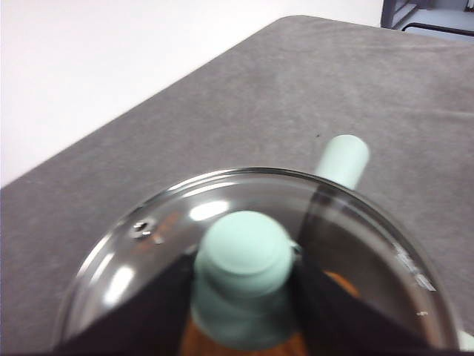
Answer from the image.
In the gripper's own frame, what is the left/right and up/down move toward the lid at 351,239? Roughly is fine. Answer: 0.06 meters right / 0.02 meters down
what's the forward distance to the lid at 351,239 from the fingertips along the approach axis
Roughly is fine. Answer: ~0.05 meters
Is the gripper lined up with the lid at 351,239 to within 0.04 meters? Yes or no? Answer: no
